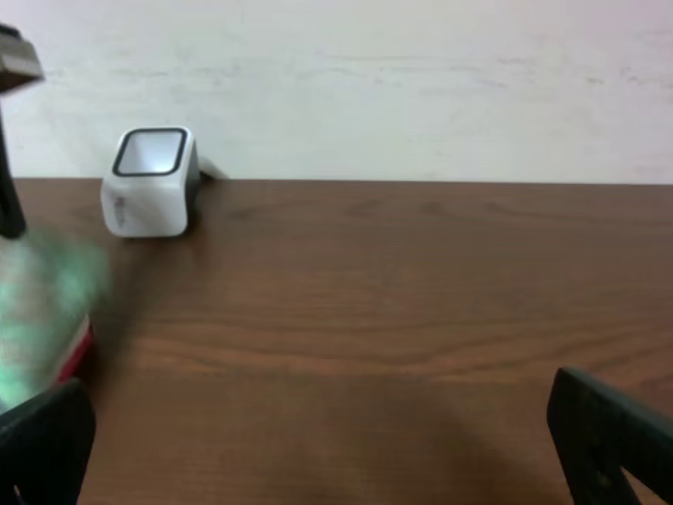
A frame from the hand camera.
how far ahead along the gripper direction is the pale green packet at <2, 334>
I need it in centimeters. Approx. 15.7 cm
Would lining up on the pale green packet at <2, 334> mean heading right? No
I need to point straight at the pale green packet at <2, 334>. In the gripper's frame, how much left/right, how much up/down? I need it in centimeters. Left: 19.1 cm and down: 9.0 cm
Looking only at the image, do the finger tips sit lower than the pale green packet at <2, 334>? Yes
